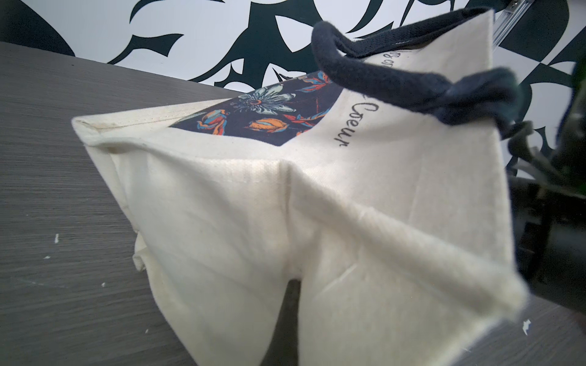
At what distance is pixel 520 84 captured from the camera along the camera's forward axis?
1.916 feet

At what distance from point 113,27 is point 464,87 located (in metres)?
0.593

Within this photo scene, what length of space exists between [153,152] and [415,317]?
0.132m

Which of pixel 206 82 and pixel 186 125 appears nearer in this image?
pixel 186 125

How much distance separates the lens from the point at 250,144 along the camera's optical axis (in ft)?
0.362

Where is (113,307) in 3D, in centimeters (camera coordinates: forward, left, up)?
(17.5, 15.9, -10.5)

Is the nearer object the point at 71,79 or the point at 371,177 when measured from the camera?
the point at 371,177

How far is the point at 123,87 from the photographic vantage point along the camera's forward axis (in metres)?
0.380

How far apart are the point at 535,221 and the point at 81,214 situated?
35.6 cm

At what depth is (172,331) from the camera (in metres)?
0.176

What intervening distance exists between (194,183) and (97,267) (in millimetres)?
177

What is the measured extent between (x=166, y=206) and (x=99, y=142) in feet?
0.198

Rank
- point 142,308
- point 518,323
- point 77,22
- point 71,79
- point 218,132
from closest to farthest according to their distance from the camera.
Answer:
point 218,132 → point 142,308 → point 518,323 → point 71,79 → point 77,22

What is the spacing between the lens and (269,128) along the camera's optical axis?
0.134 m

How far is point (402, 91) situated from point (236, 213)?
83 millimetres

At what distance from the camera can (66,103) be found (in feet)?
1.024

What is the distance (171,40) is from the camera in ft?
1.449

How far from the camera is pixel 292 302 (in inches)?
2.98

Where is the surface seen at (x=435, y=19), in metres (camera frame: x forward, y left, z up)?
(0.142, -0.096, 0.102)

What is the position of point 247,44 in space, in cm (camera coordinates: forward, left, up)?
(48.5, 12.1, 29.2)

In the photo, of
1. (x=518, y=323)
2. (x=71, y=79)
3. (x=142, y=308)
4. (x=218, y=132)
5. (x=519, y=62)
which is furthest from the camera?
(x=519, y=62)

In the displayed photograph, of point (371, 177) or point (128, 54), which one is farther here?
point (128, 54)

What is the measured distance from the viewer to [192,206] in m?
0.108
